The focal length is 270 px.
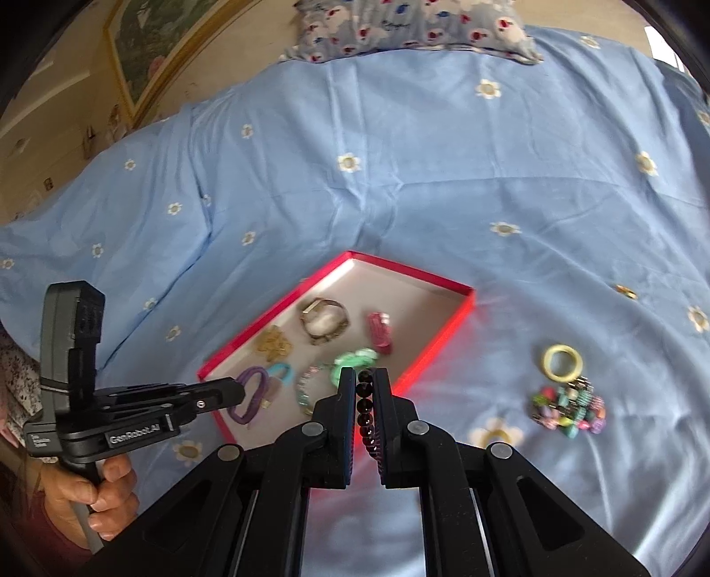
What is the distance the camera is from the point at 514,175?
0.375 meters

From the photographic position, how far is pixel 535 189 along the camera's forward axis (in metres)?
0.352

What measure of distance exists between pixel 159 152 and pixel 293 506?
1.089m

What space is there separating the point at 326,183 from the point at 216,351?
0.395m

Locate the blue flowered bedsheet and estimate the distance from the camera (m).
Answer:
[443, 177], 0.443 m

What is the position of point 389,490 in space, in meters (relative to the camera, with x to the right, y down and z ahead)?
(0.022, 0.141, 0.171)

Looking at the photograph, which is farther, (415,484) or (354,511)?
(354,511)

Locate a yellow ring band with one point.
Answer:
(562, 362)

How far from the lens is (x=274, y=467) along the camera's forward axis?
0.061m

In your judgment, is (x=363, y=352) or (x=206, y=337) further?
(x=206, y=337)

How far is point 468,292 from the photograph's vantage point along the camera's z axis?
0.284m

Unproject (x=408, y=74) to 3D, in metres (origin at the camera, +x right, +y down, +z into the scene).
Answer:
(0.094, -0.455, 0.393)

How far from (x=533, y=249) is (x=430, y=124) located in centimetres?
31.0

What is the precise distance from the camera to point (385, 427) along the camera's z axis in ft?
0.262

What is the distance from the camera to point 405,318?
31.0 centimetres

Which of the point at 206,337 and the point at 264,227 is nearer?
the point at 206,337

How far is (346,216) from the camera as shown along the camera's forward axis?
1.728 feet

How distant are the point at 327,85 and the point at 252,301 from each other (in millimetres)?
480

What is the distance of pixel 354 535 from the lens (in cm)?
14.6
